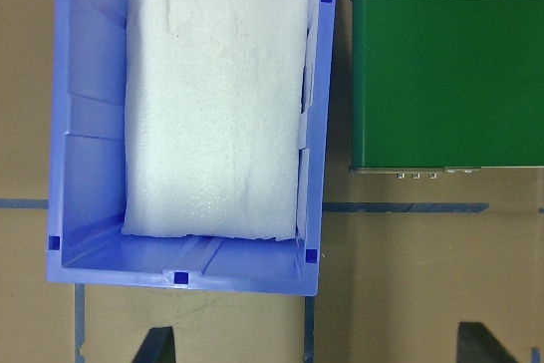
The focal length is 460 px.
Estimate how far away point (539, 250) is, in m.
0.481
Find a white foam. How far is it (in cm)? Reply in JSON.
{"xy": [217, 34], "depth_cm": 43.8}
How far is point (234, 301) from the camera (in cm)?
48.2
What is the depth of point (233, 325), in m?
0.483
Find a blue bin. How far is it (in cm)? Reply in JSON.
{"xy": [89, 249], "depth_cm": 37.9}
